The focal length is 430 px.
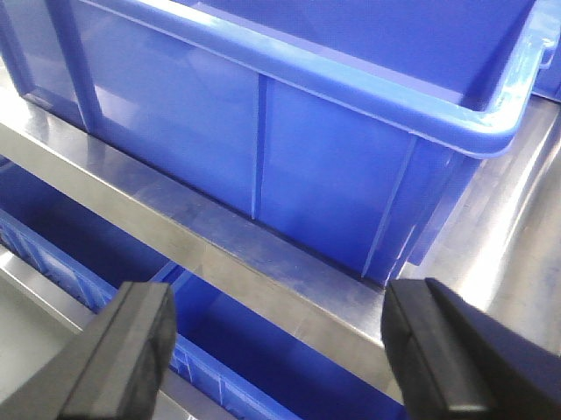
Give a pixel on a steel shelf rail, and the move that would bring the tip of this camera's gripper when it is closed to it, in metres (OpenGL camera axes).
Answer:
(264, 255), offset (-0.011, -0.015, -0.212)

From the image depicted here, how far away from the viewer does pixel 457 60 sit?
51.7cm

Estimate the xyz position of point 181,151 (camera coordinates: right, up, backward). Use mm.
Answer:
(-82, 38, -369)

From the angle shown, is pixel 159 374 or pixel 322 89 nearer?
pixel 159 374

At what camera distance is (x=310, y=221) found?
33.0 centimetres

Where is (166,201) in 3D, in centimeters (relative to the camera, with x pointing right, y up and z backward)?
(-9.4, -0.4, -36.2)

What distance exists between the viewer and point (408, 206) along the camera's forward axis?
27.3 cm

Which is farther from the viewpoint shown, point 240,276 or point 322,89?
point 240,276

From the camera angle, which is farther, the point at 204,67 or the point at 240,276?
the point at 240,276

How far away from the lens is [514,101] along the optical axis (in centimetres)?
22.3

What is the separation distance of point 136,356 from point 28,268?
98.0 cm

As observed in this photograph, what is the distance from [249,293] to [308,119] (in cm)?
15.0

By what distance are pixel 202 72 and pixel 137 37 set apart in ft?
0.196

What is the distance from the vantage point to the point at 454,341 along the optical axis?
9.3 cm

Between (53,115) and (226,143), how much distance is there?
22.1cm

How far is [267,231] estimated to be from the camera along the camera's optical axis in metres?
0.350

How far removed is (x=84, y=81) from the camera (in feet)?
1.274

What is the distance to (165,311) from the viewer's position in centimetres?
10.4
